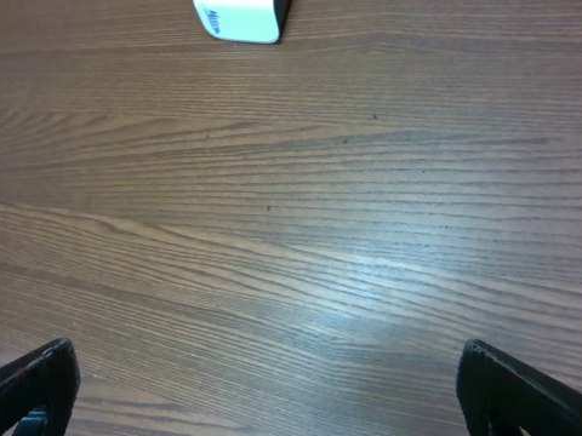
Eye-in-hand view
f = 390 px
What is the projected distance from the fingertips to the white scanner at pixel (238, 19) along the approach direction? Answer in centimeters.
37.2 centimeters more.
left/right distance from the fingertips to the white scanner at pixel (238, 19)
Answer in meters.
Close to 0.030 meters left.
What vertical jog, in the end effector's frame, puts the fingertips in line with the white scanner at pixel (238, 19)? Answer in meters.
Move 0.088 meters up.
